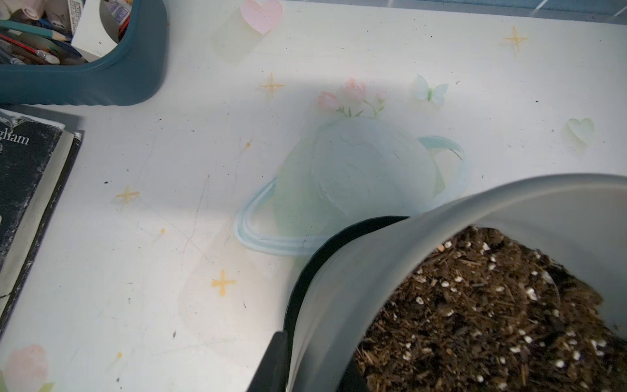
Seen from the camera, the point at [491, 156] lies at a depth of 26.6 centimeters.
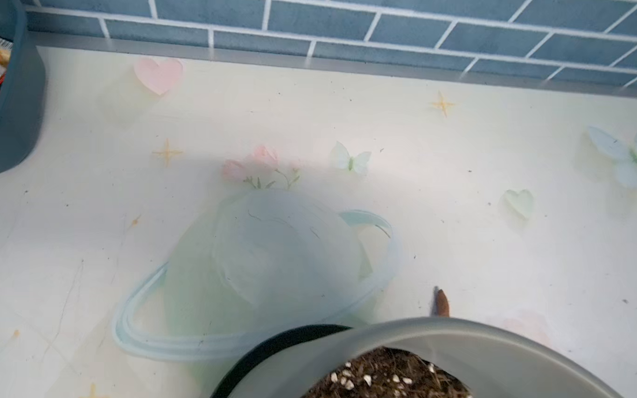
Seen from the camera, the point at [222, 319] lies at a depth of 25.6 centimeters.
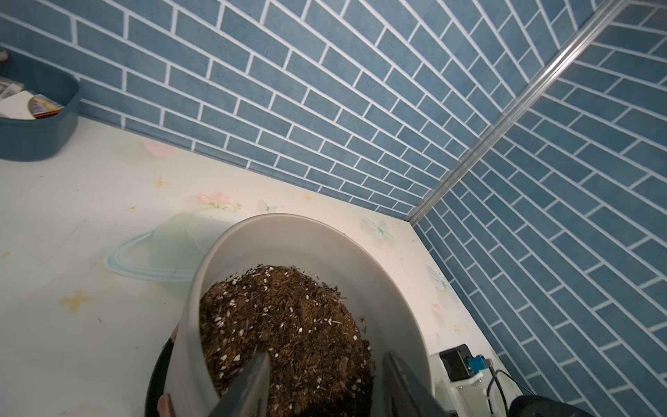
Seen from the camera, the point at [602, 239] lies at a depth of 51.5 centimeters.
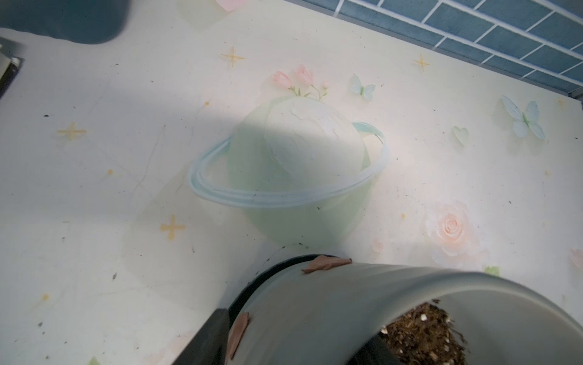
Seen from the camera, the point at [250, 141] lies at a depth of 25.3 centimeters.
